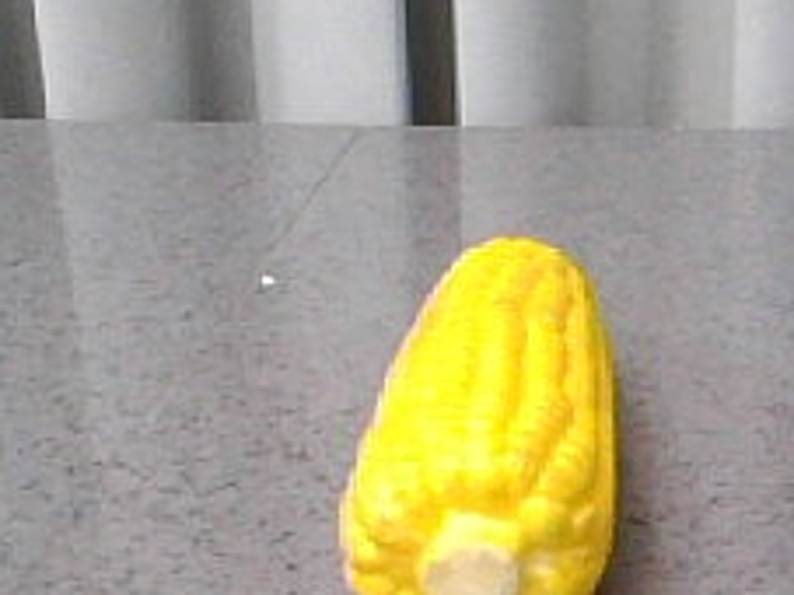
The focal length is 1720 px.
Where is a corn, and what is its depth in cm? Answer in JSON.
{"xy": [491, 446], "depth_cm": 30.5}
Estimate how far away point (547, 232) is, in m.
0.571
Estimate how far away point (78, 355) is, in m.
0.465
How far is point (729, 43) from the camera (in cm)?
69.1
